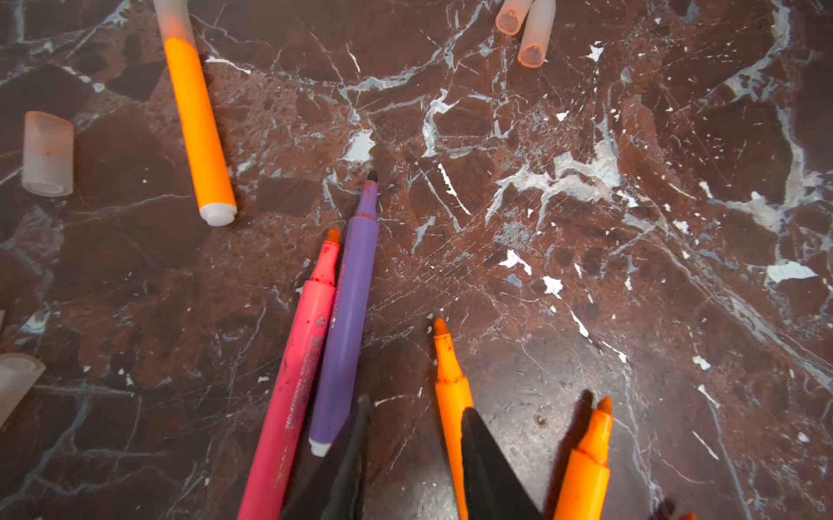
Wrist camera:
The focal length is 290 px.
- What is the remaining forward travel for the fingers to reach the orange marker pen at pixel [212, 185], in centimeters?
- 8.1 cm
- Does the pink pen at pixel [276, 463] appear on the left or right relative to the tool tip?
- left
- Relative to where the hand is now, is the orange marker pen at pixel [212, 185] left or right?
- left
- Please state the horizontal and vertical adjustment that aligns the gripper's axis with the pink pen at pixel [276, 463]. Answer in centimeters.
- left 5.7 cm, down 3.8 cm
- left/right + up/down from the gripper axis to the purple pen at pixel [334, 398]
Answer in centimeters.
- left 3.4 cm, down 2.0 cm
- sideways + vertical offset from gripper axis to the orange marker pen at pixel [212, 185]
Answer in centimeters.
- left 9.6 cm, up 5.4 cm
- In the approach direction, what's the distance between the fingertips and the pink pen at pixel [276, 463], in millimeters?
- 12 mm
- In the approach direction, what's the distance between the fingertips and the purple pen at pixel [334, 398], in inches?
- 1.1 in
